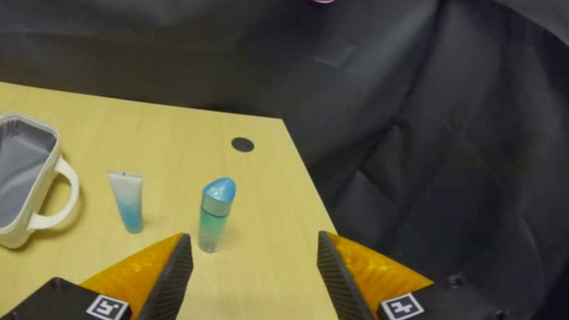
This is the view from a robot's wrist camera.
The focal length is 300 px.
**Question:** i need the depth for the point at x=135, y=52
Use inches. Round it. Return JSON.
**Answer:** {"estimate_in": 25}

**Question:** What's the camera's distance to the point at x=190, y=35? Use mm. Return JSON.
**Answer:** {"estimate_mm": 645}

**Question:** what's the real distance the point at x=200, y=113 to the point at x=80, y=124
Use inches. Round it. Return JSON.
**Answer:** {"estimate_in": 13}

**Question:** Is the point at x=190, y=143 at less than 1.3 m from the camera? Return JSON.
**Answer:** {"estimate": true}

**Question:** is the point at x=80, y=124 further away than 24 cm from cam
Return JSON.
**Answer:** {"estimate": true}

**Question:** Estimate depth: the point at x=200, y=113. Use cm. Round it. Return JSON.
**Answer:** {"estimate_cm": 79}

